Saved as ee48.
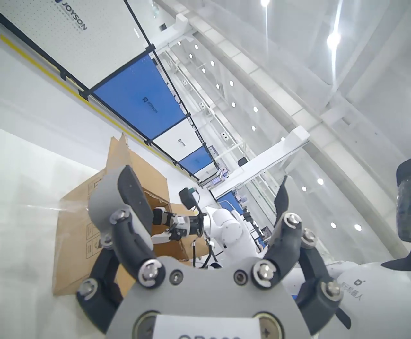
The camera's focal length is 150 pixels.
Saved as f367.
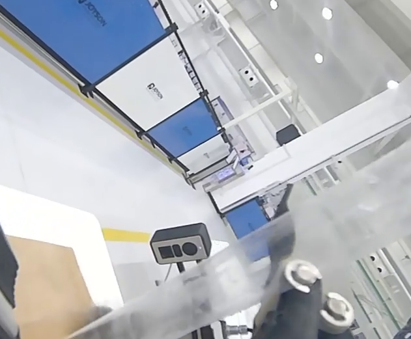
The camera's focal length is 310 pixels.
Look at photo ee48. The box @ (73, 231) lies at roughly 0.35 m from the camera.
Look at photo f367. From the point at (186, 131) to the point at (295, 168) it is 2.99 m.
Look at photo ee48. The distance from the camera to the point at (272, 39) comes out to 5.75 m.
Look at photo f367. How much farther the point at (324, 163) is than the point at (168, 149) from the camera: 1.72 m.
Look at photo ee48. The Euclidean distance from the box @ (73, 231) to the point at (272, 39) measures 8.06 m.
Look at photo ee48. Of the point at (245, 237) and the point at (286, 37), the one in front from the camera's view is the point at (245, 237).
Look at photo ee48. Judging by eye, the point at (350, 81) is 4.64 m from the camera.
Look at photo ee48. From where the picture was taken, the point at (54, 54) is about 1.52 m away.
